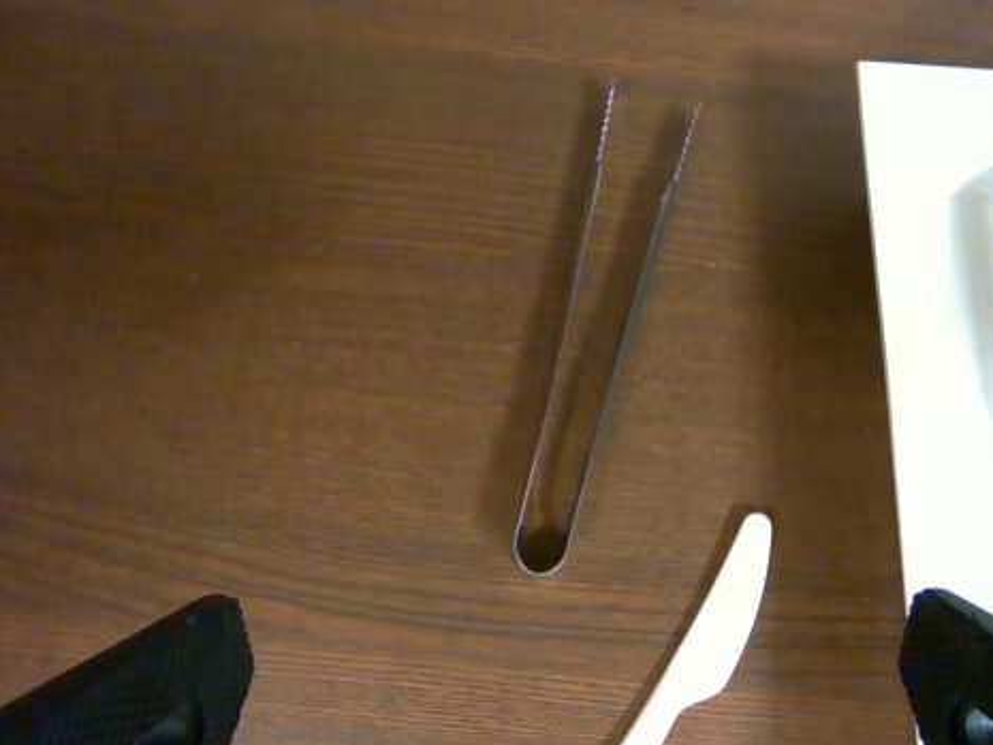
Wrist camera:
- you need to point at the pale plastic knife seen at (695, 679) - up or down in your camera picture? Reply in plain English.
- In my own camera frame, to point at the pale plastic knife seen at (695, 679) I have to go down.
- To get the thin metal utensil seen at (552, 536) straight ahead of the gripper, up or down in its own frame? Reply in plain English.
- To aim directly at the thin metal utensil seen at (552, 536), the end effector must shift, in its own frame, down.
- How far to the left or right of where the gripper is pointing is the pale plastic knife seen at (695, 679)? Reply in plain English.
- The lateral move that lines the hand up with the pale plastic knife seen at (695, 679) is 4.5 cm right.
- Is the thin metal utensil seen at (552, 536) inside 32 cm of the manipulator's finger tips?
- Yes
